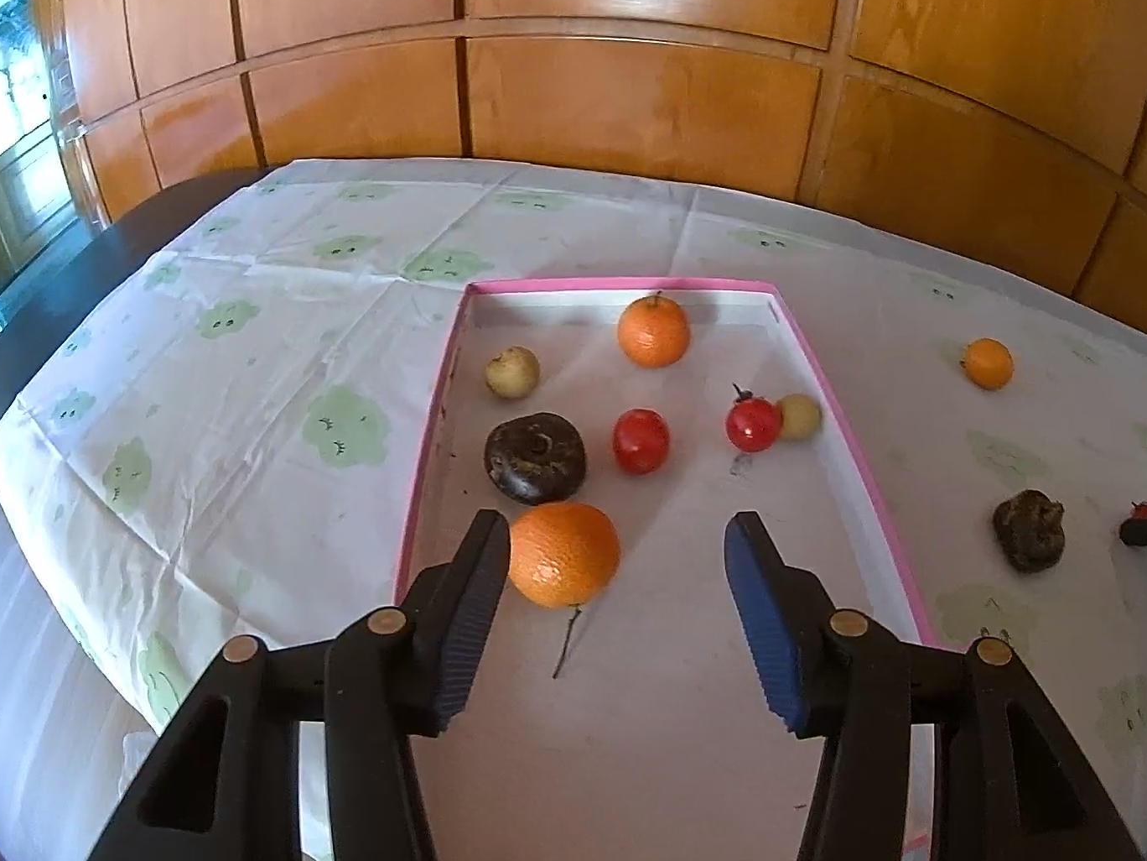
Looking at the red tomato-like fruit located at <640, 430>, how wide is it in mm?
25 mm
What's the range from the camera to the red tomato-like fruit located at <640, 430> in mm?
221 mm
What's the spatial distance between the red tomato-like fruit located at <640, 430> and the orange located at <565, 544> in mm?
71 mm
